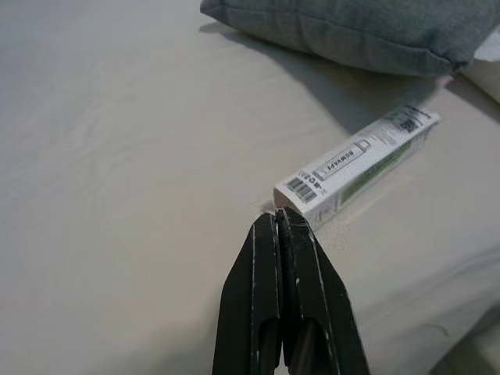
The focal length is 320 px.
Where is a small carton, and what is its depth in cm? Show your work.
Location: (355, 160)
Edge pixels: (345, 142), (372, 183)
Size in pixels = sqrt((372 - 345)^2 + (183 - 142)^2) = 49 px
Physical size: about 3.8 cm
Depth = focal length * physical size / size in pixels = 320 * 3.8 / 49 = 24.8 cm
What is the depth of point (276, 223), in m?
0.10
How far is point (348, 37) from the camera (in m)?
0.25
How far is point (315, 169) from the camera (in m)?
0.23
